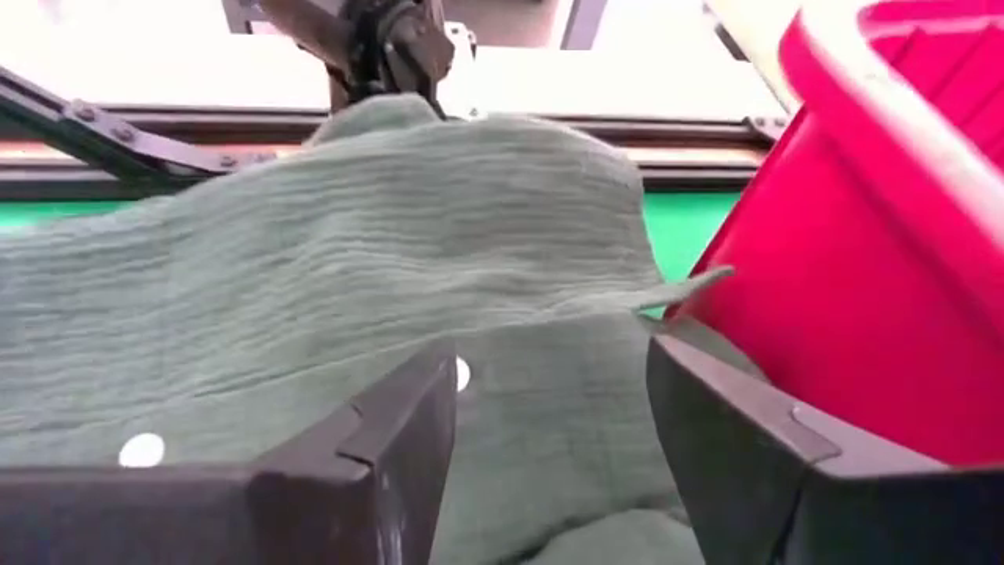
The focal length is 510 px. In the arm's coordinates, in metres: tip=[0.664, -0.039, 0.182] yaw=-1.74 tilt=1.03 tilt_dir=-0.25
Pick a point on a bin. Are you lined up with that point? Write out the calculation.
Bin: at (879, 236)
Where the gripper would land if lowered vertically: (477, 533)
Error right in the picture ≈ 0.110 m
Error up in the picture ≈ 0.057 m
Picture right, in the arm's axes = (cos(yaw), sin(yaw)) = (cos(-1.74), sin(-1.74)) = (-0.168, -0.986)
Picture up, in the arm's axes = (-sin(yaw), cos(yaw)) = (0.986, -0.168)
Move = error right × picture right + error up × picture up = 0.110 × (-0.168, -0.986) + 0.057 × (0.986, -0.168) = (0.038, -0.118) m
Goal = tip + move = (0.664, -0.039) + (0.038, -0.118) = (0.702, -0.157) m
Distance to move = √(0.038² + (-0.118)²) = 0.124 m
Lined up (within 0.02 m)? 0.124 ≥ 0.02, so no
